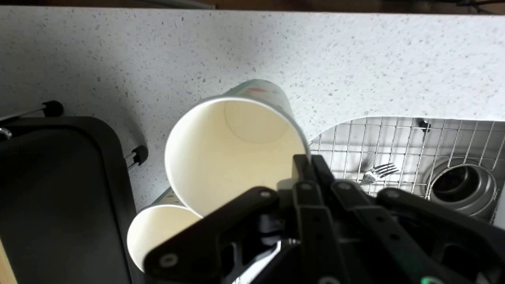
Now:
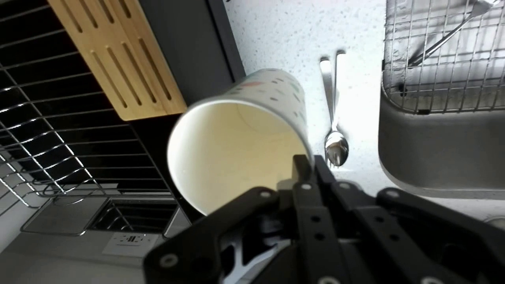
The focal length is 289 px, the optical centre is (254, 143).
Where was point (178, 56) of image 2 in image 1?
[42, 270]
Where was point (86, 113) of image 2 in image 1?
out of view
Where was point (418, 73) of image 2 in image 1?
hidden
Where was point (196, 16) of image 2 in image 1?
[87, 204]
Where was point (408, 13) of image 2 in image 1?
hidden
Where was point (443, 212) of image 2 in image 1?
on the gripper
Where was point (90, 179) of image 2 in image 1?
out of view
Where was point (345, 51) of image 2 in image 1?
hidden
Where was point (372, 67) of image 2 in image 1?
hidden
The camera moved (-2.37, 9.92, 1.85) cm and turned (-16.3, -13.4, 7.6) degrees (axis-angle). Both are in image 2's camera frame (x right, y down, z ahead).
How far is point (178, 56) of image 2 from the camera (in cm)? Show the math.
Same point in image 1: (42, 270)
Lens distortion: small
Corrected for the turn = (42, 270) rotated by (16.3, 13.4, -7.6) degrees = (154, 189)
Shift in y = 189 - 56 = 133 px
Pixels from centre = 189 - 143 = 46 px
Depth = (focal length * move down - pixels from centre * move ahead) / shift = (289 * 9.92 - 46 * 1.85) / 133 = (2866.88 - 85.1) / 133 = 2781.78 / 133 = 20.9 cm
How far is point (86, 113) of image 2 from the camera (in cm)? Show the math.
Same point in image 1: out of view, so can't triangulate
Estimated depth ~ 38.4 cm
